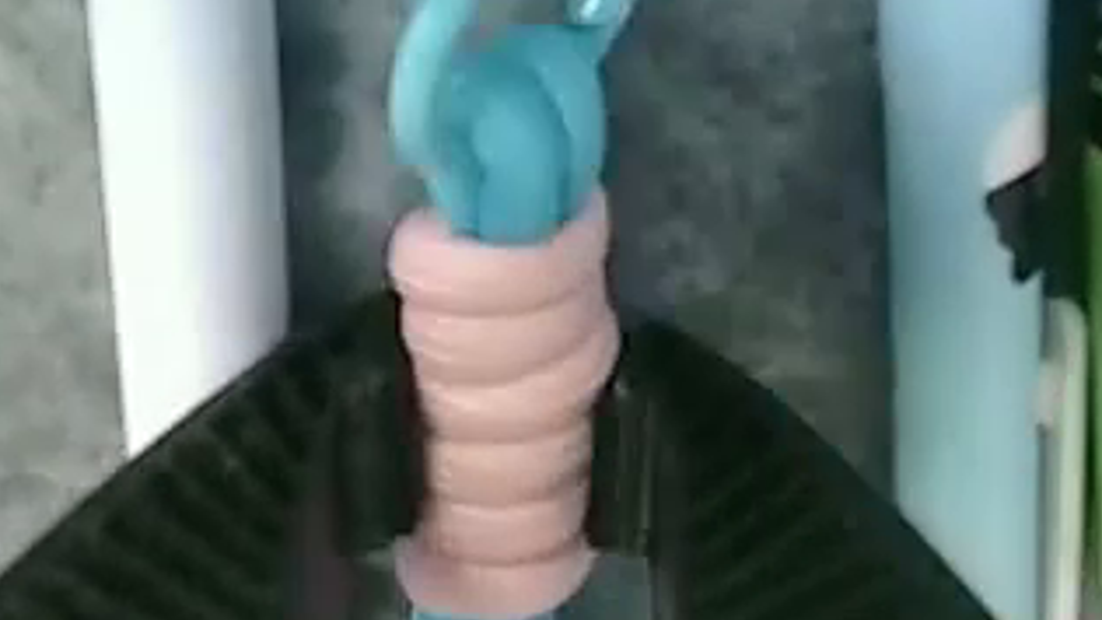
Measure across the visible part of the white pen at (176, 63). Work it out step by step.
True size: about 1.2 cm
Edge pixels: (93, 69), (278, 57)
Size in pixels = sqrt((278 - 93)^2 + (69 - 57)^2) = 185 px
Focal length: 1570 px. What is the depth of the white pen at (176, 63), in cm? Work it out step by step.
Distance = focal length * true size / size in pixels = 1570 * 1.2 / 185 = 10.2 cm
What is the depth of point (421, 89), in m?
0.100
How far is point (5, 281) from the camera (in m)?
0.117
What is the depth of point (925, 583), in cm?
9.6
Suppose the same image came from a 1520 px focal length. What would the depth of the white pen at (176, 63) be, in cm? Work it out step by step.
Distance = focal length * true size / size in pixels = 1520 * 1.2 / 185 = 9.9 cm
